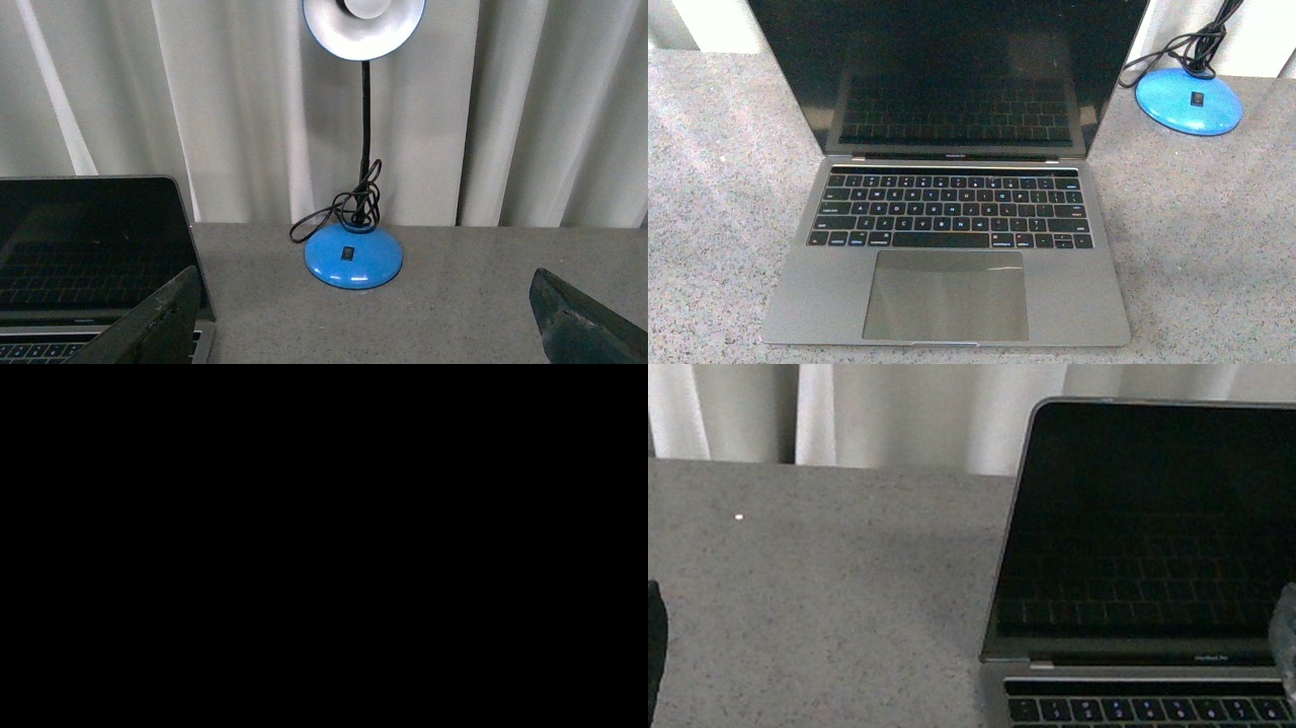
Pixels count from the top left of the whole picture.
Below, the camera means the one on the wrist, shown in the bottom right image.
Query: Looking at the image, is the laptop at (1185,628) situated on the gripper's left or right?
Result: Right.
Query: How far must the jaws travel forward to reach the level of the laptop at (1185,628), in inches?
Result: About 9.7 in.
